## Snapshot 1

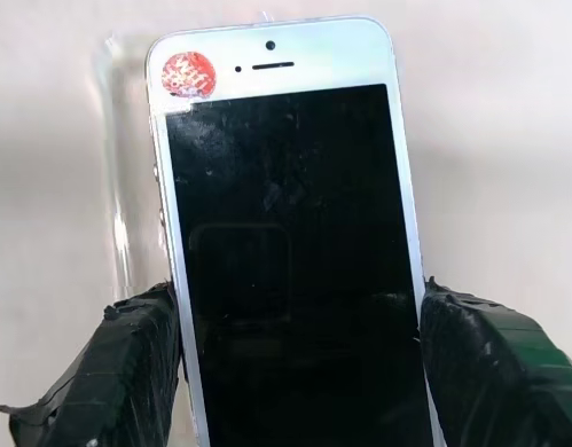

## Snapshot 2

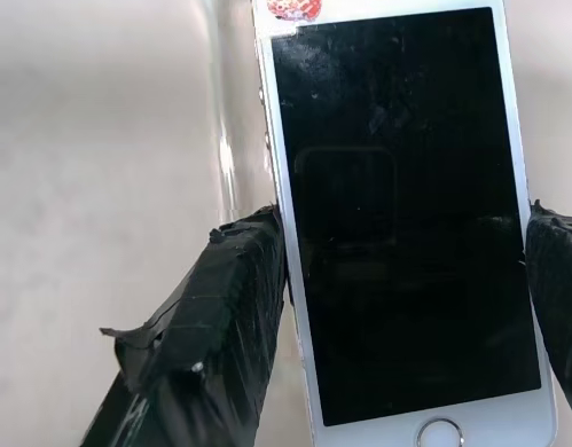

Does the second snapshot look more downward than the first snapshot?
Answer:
yes
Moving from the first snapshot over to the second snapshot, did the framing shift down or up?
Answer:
down
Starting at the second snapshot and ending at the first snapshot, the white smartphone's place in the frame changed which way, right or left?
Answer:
left
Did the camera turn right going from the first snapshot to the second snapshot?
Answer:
no
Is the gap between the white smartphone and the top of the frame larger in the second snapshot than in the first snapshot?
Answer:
no
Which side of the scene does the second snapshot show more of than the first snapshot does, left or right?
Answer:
left
